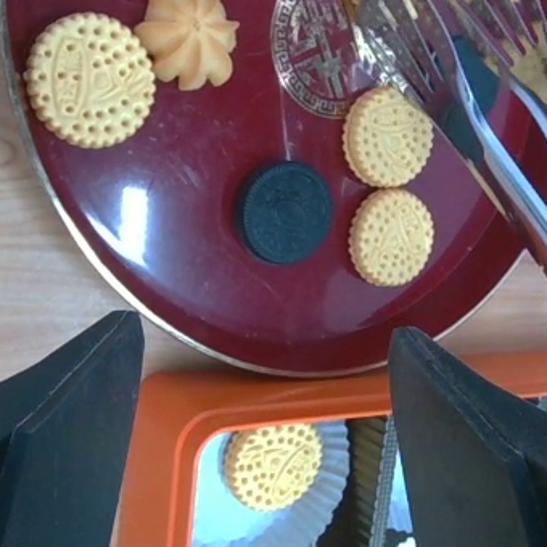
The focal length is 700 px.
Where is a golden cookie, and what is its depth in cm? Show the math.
Position in the image: (89, 69)
Endpoints: (59, 20), (120, 141)
Size in pixels = √((120 − 59)² + (141 − 20)²) = 136 px
Actual size ≈ 4.8 cm
Depth = focal length × actual size ÷ size in pixels = 700 × 4.8 ÷ 136 = 24.7 cm
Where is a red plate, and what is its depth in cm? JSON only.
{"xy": [296, 319], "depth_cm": 32.9}
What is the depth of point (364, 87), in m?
0.33
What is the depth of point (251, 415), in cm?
26.6
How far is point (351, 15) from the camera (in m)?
0.32
